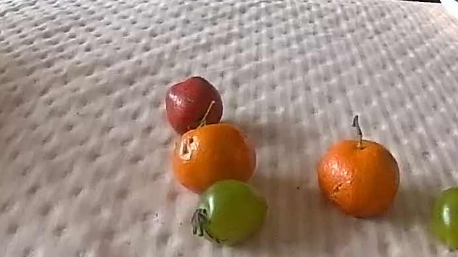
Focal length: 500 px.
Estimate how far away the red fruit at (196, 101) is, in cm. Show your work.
Actual span: about 3.2 cm
Edge pixels: (166, 111), (219, 95)
Apparent span = sqrt((219 - 166)^2 + (111 - 95)^2) = 55 px
Distance = focal length * actual span / apparent span = 500 * 3.2 / 55 = 29.1 cm
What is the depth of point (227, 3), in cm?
46.8
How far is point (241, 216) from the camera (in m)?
0.212
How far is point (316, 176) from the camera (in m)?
0.262
